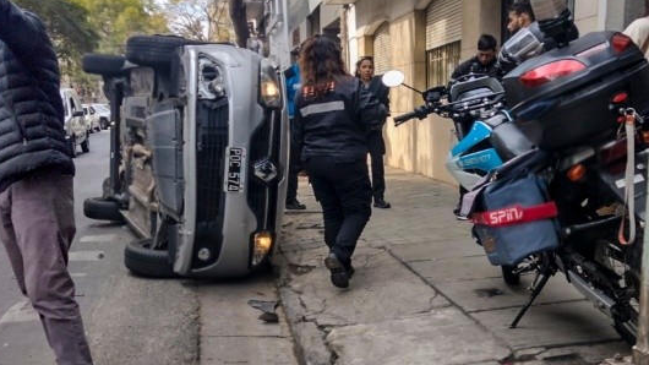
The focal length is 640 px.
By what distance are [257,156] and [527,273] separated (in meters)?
2.10

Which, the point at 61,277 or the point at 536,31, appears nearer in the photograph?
the point at 61,277

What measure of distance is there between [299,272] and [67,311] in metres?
2.41

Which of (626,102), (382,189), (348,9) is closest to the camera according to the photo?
(626,102)

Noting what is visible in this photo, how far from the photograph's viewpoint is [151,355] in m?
3.65

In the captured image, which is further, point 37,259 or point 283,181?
point 283,181

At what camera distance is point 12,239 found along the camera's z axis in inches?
117

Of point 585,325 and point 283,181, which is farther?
point 283,181

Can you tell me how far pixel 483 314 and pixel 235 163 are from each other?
6.45ft

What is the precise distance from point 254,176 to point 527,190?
2239 mm

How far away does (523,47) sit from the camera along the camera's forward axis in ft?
11.5

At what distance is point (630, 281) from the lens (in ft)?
9.06

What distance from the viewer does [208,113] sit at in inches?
176

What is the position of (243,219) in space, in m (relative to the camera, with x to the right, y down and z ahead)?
(-0.58, 0.27, 4.62)

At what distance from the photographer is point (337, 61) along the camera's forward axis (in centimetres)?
448

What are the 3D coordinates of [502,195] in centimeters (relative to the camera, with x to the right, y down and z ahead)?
(82, 6, 290)

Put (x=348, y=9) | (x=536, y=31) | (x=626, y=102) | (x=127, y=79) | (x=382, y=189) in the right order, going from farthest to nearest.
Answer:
(x=348, y=9) > (x=382, y=189) > (x=127, y=79) > (x=536, y=31) > (x=626, y=102)

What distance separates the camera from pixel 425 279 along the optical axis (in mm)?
4517

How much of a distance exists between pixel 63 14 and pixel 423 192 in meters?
33.4

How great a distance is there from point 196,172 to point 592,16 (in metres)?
4.01

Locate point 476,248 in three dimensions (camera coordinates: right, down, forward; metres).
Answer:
(1.29, 0.56, 5.33)

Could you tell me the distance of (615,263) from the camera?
301 centimetres

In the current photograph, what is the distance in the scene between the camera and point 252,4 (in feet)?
116
